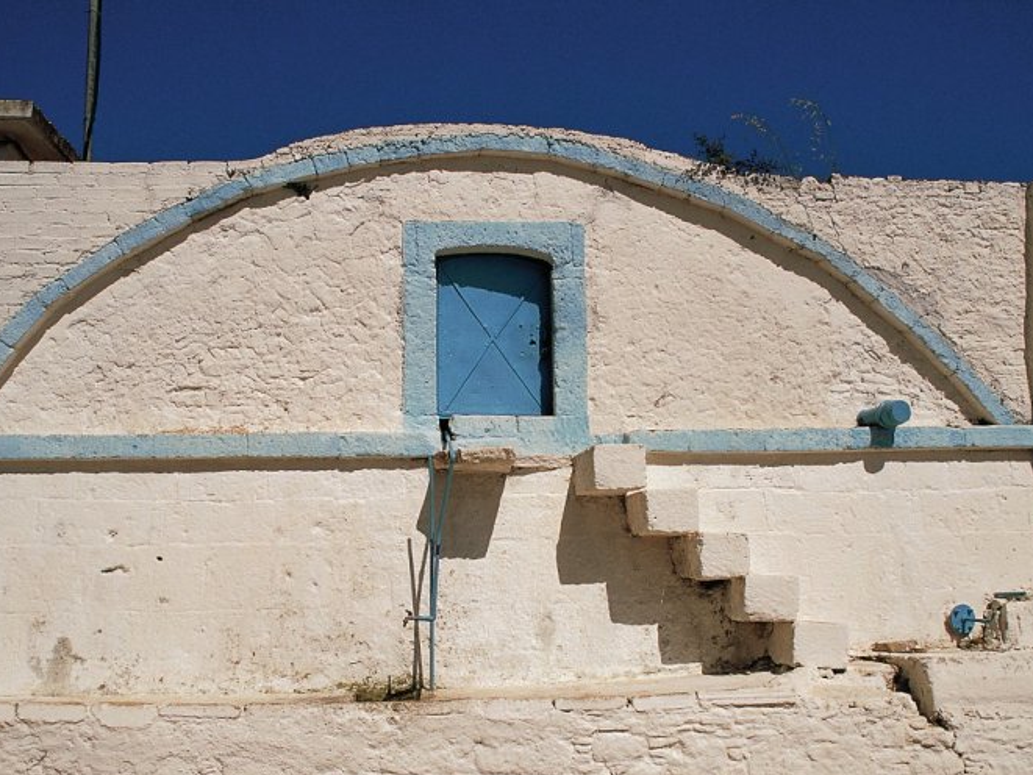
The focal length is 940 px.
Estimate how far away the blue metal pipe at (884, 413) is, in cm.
629.7
